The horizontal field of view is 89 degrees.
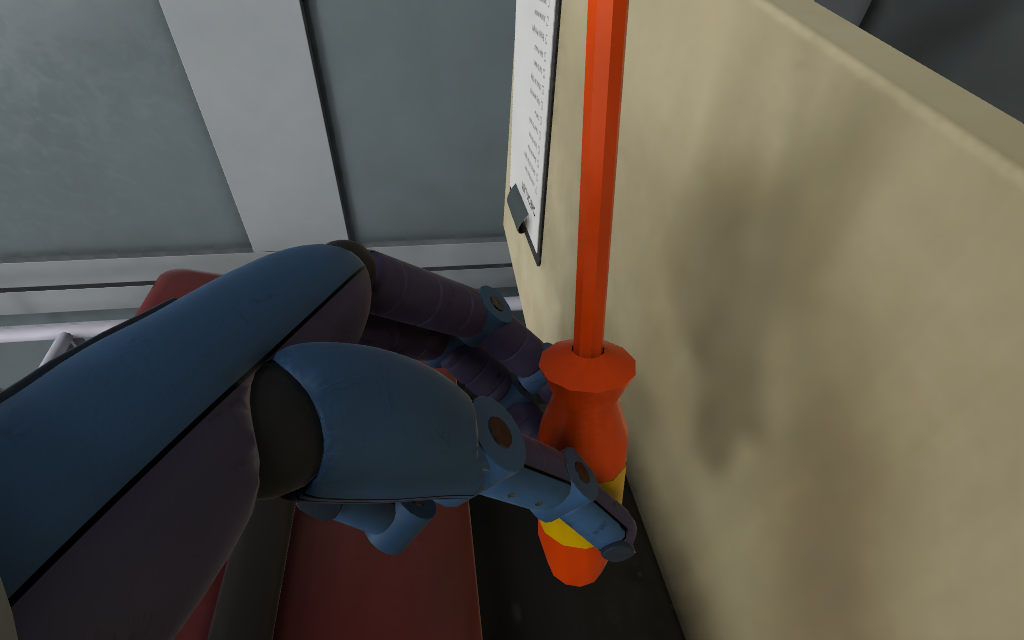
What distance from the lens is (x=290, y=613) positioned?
0.716 feet

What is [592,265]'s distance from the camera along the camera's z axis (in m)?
0.14

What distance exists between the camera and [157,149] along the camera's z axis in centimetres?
99.2

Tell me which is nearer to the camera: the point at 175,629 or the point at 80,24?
the point at 175,629

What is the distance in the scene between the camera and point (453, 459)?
4.21 inches

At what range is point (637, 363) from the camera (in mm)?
343

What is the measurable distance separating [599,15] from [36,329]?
52.43 inches

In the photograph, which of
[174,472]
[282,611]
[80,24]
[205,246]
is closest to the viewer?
[174,472]

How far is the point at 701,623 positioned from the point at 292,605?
0.21m

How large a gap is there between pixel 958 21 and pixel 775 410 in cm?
100.6

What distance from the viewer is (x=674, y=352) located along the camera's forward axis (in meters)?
0.29

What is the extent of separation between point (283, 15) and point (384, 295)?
3.024 feet

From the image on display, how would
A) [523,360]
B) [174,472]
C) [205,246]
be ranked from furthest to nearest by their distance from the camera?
1. [205,246]
2. [523,360]
3. [174,472]

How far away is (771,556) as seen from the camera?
214 millimetres

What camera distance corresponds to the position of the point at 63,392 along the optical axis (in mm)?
64

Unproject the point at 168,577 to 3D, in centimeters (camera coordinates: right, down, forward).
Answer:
(-4.0, 3.0, 6.1)

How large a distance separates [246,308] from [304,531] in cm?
19.3

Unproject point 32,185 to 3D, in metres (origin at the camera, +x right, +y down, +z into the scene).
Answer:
(-0.925, -0.259, 1.007)

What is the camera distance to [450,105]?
3.325ft

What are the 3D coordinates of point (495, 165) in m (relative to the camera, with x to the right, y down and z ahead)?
(-0.035, -0.332, 1.122)

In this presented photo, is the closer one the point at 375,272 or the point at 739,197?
the point at 375,272

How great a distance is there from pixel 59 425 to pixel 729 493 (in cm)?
24.7

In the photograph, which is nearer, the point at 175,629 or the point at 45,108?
the point at 175,629
